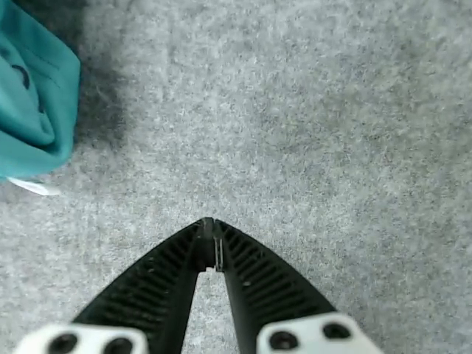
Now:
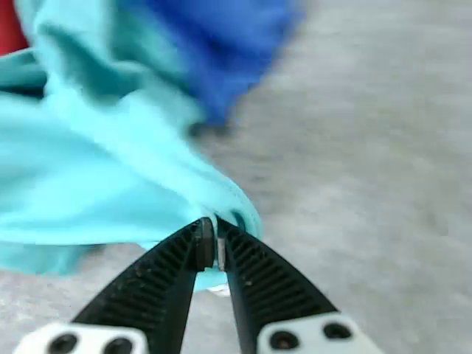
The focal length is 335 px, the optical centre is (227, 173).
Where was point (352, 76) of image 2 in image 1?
out of view
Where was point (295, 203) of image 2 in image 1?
[265, 43]
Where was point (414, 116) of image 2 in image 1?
out of view
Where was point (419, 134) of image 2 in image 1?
out of view
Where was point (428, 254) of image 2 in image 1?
[464, 72]
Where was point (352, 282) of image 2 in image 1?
[366, 137]
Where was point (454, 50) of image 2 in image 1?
out of view
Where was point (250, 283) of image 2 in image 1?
on the gripper
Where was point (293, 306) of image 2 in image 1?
on the gripper
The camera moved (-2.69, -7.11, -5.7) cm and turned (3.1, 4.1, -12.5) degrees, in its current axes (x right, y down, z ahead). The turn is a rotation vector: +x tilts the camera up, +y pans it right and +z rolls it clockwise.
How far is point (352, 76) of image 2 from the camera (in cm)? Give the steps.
Match in image 1: out of view, so can't triangulate
Depth ≈ 21.1 cm
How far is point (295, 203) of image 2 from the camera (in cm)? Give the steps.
Match in image 1: (265, 43)
Lens distortion: small
Without the rotation = (265, 43) rotated by (-3.1, -4.1, 12.5) degrees = (265, 73)
Shift in y = 73 - 203 = -130 px
Pixels from centre = 73 - 173 = -100 px
Depth = (focal length · move down - pixels from centre · move ahead) / shift = (335 · (-7.11) - (-100) · (-5.7)) / (-130) = (-2381.85 - 570) / (-130) = -2951.85 / (-130) = 22.7 cm
